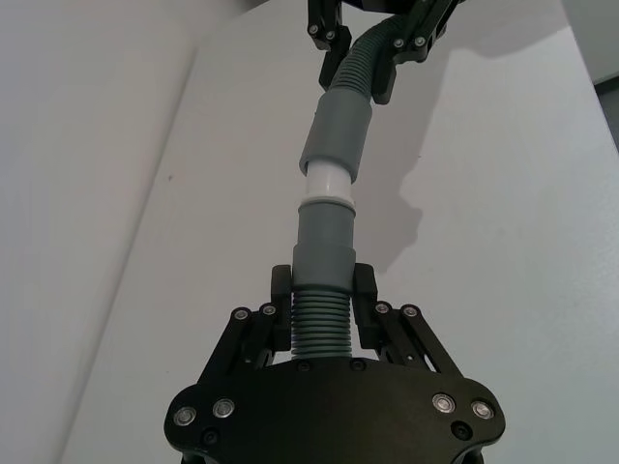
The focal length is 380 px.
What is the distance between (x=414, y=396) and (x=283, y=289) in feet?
0.225

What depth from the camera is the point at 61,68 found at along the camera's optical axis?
1.513 ft

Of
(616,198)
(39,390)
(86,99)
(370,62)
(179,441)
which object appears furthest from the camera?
(86,99)

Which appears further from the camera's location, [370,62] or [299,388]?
[370,62]

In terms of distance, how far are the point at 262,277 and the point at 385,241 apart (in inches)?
4.76

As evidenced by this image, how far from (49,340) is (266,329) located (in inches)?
13.24

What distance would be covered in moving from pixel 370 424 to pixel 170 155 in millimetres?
544

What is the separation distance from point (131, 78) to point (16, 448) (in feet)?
1.598

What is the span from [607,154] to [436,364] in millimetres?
256

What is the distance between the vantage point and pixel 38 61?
1.419ft

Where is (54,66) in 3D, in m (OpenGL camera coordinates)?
(-0.305, 0.201, -0.453)

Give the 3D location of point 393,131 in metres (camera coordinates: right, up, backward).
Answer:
(0.088, 0.106, -0.395)

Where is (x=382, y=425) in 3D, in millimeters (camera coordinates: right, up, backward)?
(19, -49, -97)

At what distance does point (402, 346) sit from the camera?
0.136 metres

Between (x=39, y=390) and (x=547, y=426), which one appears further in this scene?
(x=39, y=390)

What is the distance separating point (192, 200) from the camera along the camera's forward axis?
47.8 cm

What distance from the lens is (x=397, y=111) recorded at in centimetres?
40.5

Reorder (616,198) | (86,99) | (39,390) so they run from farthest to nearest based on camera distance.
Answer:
(86,99), (39,390), (616,198)

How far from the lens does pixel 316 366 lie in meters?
0.114

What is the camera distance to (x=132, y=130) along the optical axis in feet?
1.830

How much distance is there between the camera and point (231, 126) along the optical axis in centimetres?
54.7

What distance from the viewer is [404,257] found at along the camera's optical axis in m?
0.314

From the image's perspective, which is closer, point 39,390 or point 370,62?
point 370,62
